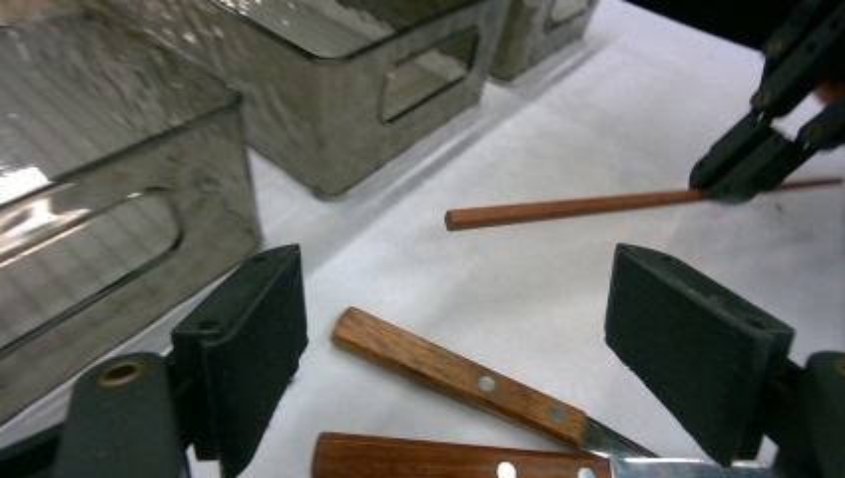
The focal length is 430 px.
Please tell me how long the wooden knife handle at pixel <385, 343> is.
A. 9.8 centimetres
B. 21.4 centimetres
C. 46.7 centimetres
D. 4.5 centimetres
A
What would you say the width of the wooden knife handle at pixel <385, 343> is in centimeters?
1.4 centimetres
Give the depth of the wooden knife handle at pixel <385, 343> relative to the camera.
A. 8.6 centimetres
B. 60.1 centimetres
C. 16.4 centimetres
D. 31.4 centimetres
C
